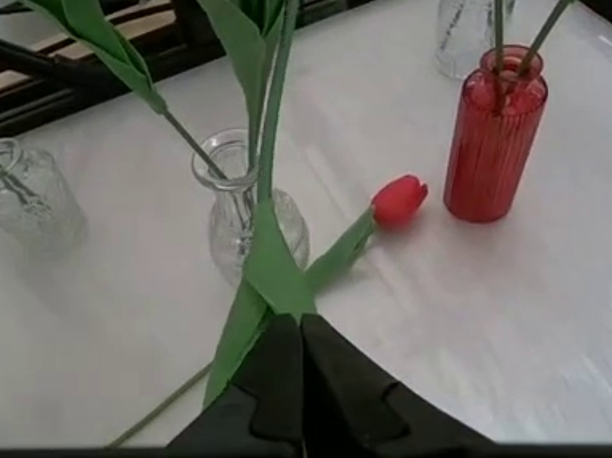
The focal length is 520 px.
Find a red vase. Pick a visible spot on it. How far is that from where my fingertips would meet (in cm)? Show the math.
Where the fingertips would meet: pixel (299, 340), depth ≈ 10.9 cm
Red vase: pixel (502, 106), depth ≈ 32.0 cm
Ahead = object depth − fingertip depth = 32.0 − 10.9 = 21.1 cm
Right of the fingertips ≈ 14.7 cm
Down from the fingertips ≈ -10.9 cm
Distance = √(ahead² + right² + down²) = √(21.1² + 14.7² + (-10.9)²) = 27.9 cm
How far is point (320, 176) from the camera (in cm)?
47.7
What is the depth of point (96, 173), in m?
0.548
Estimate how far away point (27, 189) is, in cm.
43.4
